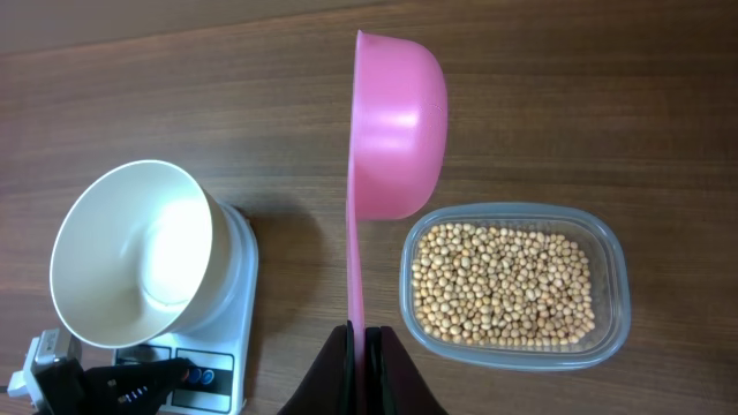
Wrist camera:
The depth of the bowl near column 521, row 217 is 0.291 m.
The real width of the bowl near column 521, row 217 is roughly 0.159 m.
The distance between the camera and the white scale comes out to 0.368 m.
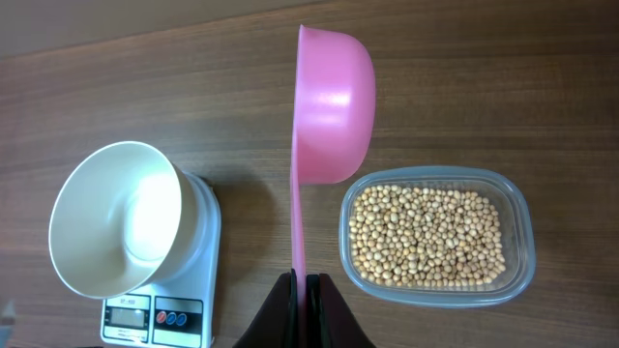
The depth of the bowl near column 443, row 178 is 0.289 m.
The distance between the camera and the pink scoop comes out to 0.112 m.
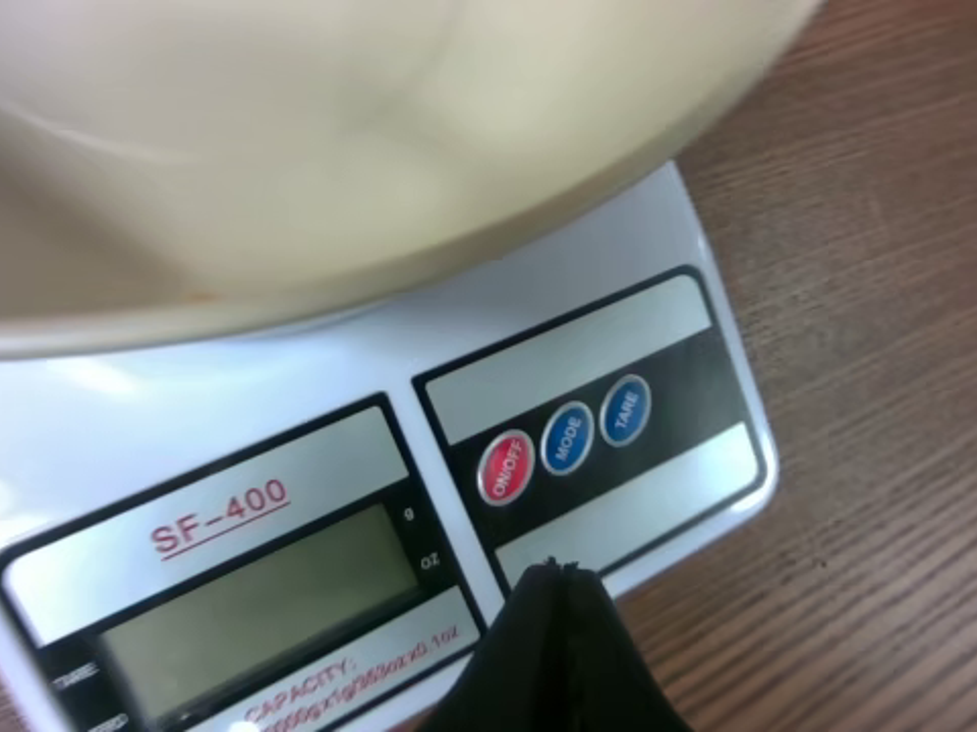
The depth of the display near column 253, row 617 is 0.117 m.
The distance between the camera and the white scale comes out to 0.116 m.
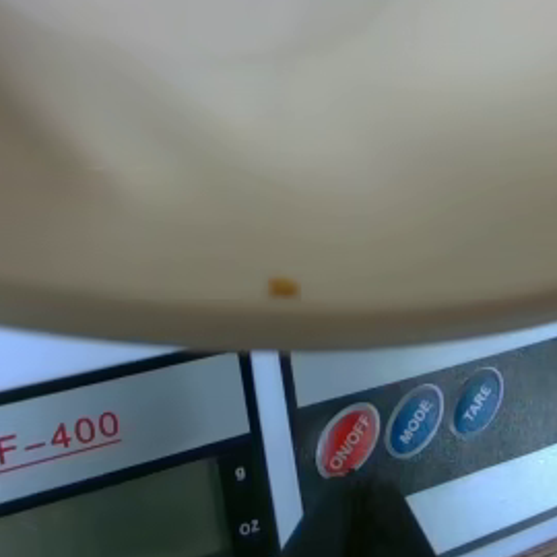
The depth of the red button is 0.126 m.
The distance between the camera and the white scale near column 3, row 487 comes out to 0.101 m.
